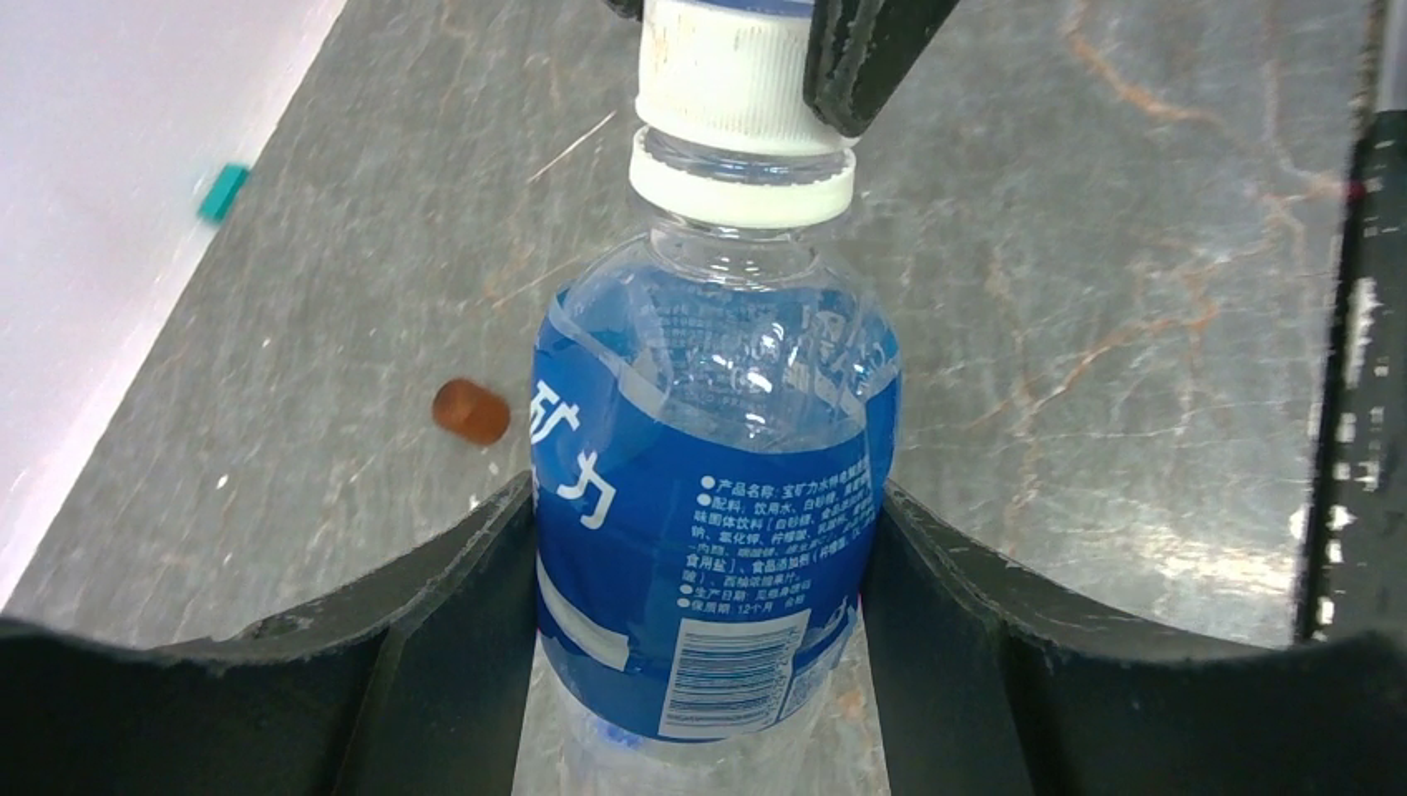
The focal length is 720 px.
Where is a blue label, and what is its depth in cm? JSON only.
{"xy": [701, 534], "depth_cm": 9.9}
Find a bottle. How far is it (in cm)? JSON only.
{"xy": [715, 405], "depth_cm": 9.5}
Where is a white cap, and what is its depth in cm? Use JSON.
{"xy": [720, 53], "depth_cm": 8.1}
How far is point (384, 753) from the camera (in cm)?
6.9
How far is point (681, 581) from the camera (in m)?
0.10
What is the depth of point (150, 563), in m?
0.45
